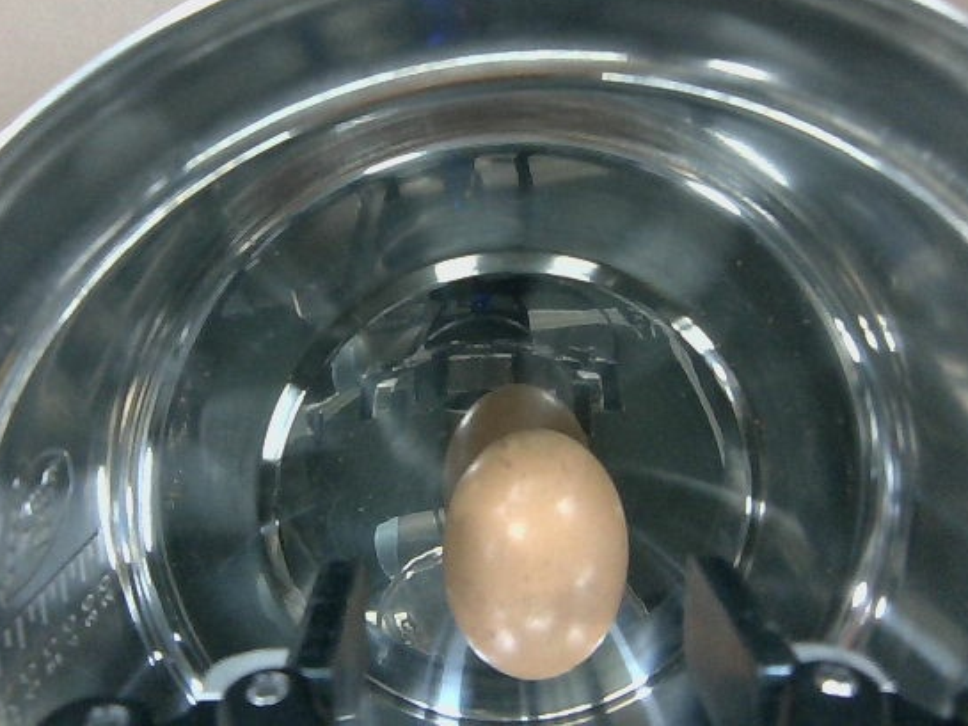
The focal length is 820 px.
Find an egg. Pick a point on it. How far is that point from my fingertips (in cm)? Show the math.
Where the fingertips would meet: at (523, 597), depth ≈ 16.0 cm
Egg: at (535, 540), depth ≈ 17.6 cm
Ahead = object depth - fingertip depth = 17.6 - 16.0 = 1.6 cm
Right of the fingertips ≈ 0.4 cm
Down from the fingertips ≈ -0.7 cm
Total distance = √(ahead² + right² + down²) = √(1.6² + 0.4² + (-0.7)²) = 1.8 cm
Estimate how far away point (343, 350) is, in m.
0.228
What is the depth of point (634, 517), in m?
0.227
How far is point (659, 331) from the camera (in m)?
0.227
